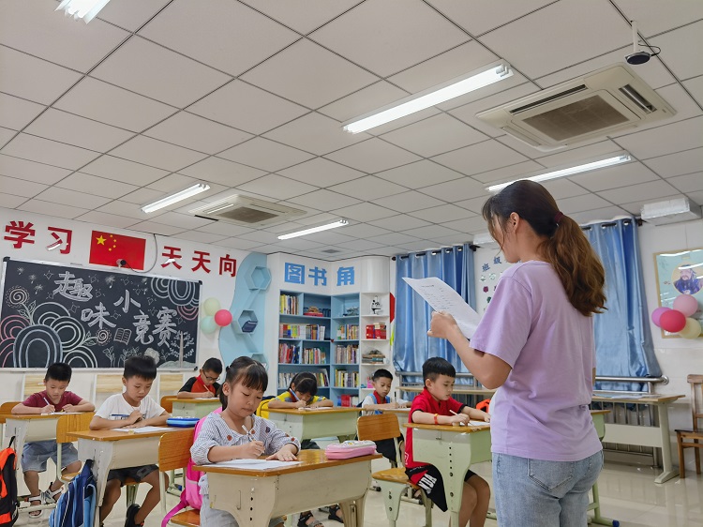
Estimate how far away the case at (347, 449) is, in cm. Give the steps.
Edge pixels: (324, 453), (375, 445)
Actual span ≈ 22.3 cm
Span in pixels = √((375 − 324)² + (453 − 445)²) = 52 px
Focal length ≈ 550 px
Distance from the camera = focal length × actual span / span in pixels = 550 × 22.3 / 52 = 235.9 cm
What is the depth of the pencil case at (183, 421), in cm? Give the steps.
Edge pixels: (166, 421), (197, 423)
Actual span ≈ 18.0 cm
Span in pixels = √((197 − 166)² + (423 − 421)²) = 31 px
Distance from the camera = focal length × actual span / span in pixels = 550 × 18.0 / 31 = 319.4 cm
